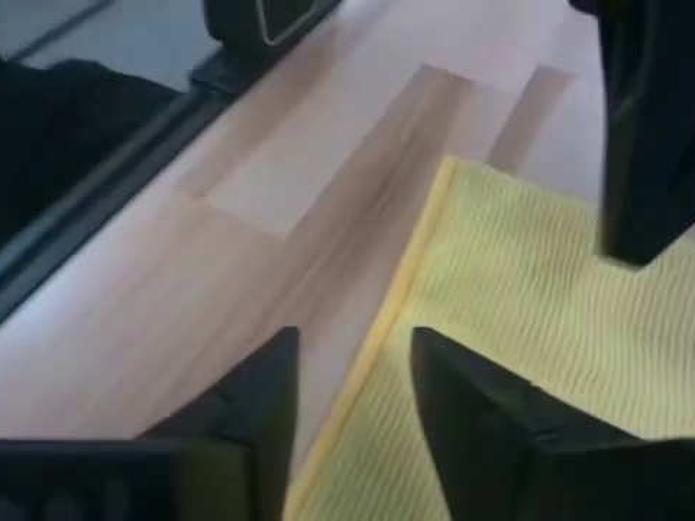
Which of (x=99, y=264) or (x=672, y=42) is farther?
(x=99, y=264)

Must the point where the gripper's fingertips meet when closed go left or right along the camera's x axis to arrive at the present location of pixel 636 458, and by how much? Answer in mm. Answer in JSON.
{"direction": "right", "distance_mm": 25}

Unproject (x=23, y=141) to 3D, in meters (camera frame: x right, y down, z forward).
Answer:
(-0.124, -0.046, 0.170)

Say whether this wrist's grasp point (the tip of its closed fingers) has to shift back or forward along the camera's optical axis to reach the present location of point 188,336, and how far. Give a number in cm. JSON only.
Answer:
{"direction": "forward", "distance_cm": 2.2}

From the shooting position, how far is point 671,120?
0.335 ft

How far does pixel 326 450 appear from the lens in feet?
0.383

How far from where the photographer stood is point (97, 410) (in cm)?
11.9

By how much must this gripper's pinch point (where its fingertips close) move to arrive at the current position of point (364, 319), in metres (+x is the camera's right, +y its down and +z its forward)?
(0.003, -0.002, 0.028)

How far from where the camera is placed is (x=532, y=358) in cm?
13.3

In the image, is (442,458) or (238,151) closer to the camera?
(442,458)

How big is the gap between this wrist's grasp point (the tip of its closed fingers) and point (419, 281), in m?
0.043

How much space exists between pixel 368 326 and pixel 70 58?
18.1cm

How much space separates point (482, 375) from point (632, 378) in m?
0.075

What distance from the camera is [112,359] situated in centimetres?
12.7

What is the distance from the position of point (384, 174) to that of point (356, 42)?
83mm

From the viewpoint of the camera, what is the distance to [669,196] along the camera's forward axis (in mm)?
107

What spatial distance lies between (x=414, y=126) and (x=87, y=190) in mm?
123

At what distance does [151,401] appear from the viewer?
0.121 m

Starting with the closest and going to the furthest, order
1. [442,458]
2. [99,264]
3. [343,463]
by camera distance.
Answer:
[442,458] → [343,463] → [99,264]

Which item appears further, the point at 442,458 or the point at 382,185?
the point at 382,185

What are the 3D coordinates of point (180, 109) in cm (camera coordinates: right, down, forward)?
(-6.7, -6.0, 18.3)

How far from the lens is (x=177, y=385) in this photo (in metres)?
0.123

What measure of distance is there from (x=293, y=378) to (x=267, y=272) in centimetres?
6.2

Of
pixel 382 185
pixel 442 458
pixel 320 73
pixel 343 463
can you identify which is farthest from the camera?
pixel 320 73

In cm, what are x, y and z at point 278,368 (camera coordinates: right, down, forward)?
(-1.2, 1.8, 8.0)

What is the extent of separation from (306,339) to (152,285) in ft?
0.166

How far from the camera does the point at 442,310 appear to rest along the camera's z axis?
0.461 ft
